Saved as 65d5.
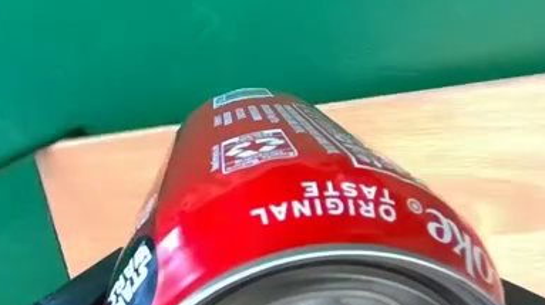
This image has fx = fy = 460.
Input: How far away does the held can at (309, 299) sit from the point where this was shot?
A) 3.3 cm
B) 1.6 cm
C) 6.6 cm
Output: C
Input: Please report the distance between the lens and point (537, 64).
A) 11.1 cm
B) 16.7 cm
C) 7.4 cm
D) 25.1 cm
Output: D
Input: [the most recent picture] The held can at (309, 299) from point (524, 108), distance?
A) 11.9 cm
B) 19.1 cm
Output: B
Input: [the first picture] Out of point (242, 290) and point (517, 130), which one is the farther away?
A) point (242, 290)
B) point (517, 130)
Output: B
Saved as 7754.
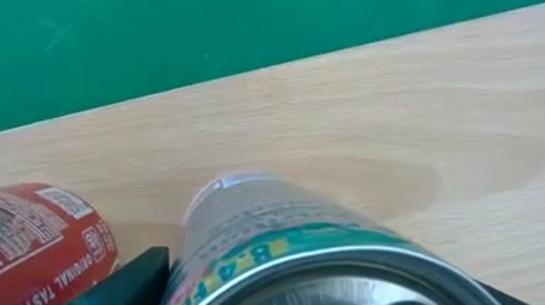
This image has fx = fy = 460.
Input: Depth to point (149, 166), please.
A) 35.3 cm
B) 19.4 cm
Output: B
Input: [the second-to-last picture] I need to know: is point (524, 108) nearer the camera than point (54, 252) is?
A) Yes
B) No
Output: A
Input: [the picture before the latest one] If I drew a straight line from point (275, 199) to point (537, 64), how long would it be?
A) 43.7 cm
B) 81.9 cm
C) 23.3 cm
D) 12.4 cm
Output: C
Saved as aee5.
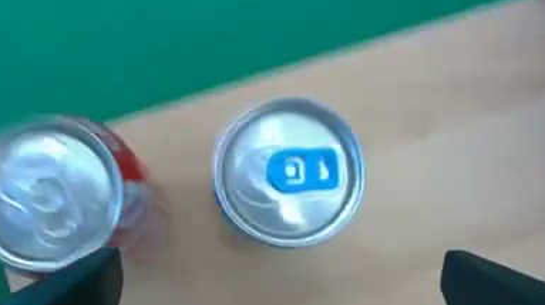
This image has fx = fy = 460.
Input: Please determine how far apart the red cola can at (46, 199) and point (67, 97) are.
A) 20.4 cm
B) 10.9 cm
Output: A
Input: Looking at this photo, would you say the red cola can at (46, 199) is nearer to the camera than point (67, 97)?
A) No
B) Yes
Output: B
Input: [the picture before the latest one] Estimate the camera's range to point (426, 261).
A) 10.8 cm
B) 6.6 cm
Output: B
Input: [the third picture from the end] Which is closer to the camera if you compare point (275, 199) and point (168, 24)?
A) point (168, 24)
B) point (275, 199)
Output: B
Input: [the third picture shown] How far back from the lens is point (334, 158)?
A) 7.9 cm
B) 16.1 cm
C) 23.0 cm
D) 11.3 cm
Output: B
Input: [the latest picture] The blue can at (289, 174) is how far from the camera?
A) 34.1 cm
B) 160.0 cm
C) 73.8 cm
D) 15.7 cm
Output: D
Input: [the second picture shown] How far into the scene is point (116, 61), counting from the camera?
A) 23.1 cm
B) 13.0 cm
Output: A
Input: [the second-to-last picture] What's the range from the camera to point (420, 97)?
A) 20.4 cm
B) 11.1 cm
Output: A
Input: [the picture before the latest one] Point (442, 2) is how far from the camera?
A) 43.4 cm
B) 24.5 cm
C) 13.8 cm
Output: B
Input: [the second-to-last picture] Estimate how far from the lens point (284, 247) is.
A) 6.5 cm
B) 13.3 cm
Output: A
